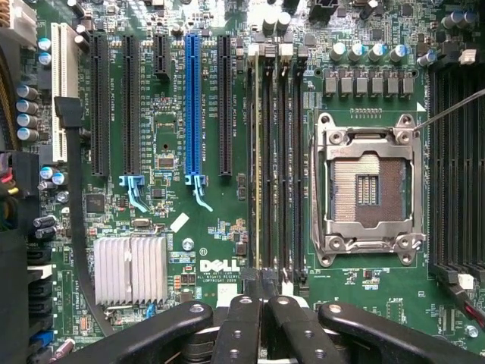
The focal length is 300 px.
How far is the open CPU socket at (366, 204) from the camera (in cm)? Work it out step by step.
Physical size ≈ 8.3 cm
Endpoints: (365, 127), (368, 252)
Size in the image = √((368 - 365)² + (252 - 127)²) = 125 px
Distance from the camera = focal length · physical size / size in the image = 300 · 8.3 / 125 = 19.9 cm
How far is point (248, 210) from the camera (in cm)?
19.9
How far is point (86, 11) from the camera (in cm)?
19.5
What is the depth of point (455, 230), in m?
0.201
